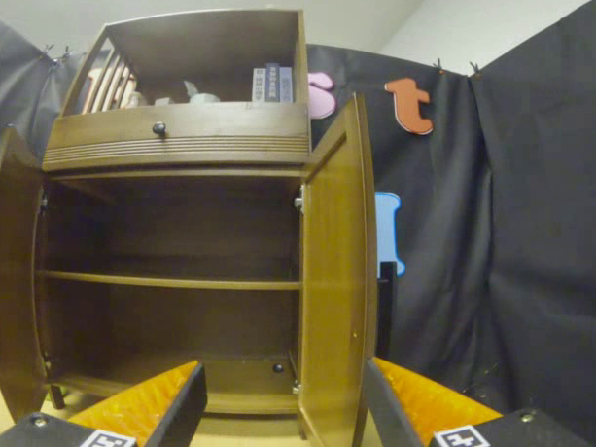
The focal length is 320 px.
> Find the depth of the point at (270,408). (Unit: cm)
51.2
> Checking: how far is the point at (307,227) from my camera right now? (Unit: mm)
534
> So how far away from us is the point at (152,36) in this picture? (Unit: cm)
68.9
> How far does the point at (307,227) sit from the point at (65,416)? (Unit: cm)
71.3
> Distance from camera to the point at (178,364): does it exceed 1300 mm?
No
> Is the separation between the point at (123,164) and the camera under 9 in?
No
